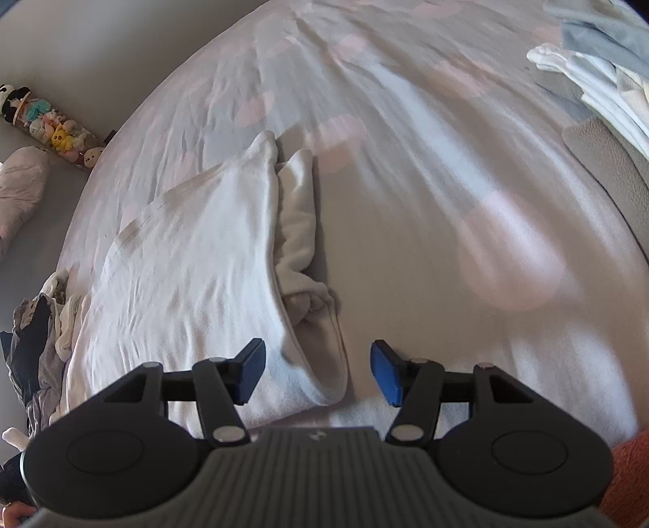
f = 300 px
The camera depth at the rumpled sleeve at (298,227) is 210 millimetres.
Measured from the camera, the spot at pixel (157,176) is 433 millimetres away.
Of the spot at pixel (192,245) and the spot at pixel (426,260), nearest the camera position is the spot at pixel (426,260).
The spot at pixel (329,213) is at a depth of 220 millimetres.
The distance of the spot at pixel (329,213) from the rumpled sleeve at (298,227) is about 27 millimetres.
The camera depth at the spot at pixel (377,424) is 149 millimetres.
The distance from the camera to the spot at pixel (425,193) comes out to 187 millimetres.
